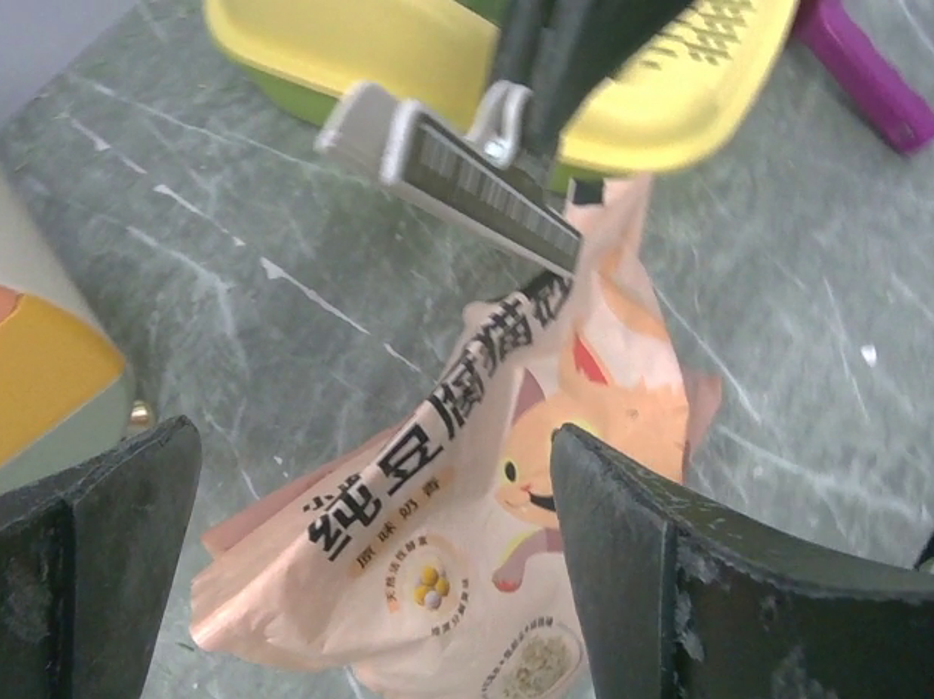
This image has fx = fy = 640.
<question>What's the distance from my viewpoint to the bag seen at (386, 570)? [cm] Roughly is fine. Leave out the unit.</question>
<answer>25</answer>
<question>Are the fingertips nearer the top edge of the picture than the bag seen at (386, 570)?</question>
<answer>yes</answer>
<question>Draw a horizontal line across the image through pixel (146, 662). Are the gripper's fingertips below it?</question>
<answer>no</answer>
